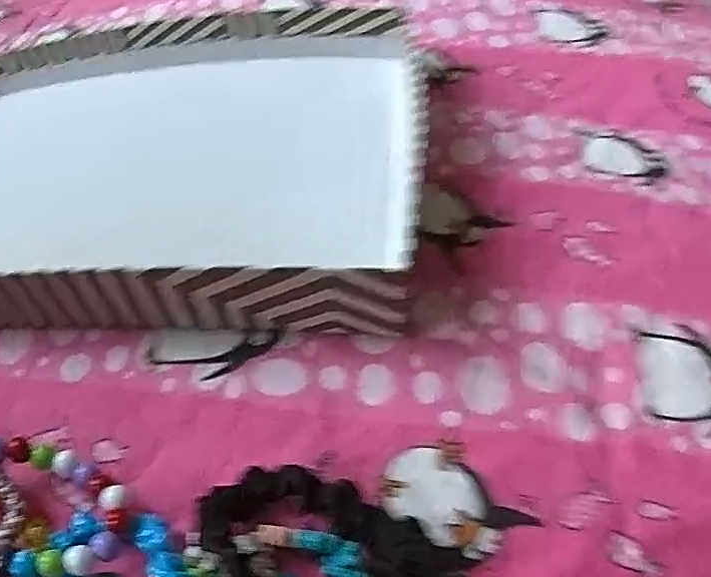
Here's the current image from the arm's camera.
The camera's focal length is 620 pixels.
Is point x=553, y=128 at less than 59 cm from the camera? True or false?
true
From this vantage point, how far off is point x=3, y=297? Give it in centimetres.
It's roughly 22.3 cm from the lens.
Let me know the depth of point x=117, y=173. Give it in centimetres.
Estimated at 31.2 cm.
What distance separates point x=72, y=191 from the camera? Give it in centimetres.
Estimated at 30.5 cm.
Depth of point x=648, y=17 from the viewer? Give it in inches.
About 16.1 in.
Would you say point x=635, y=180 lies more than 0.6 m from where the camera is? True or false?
false
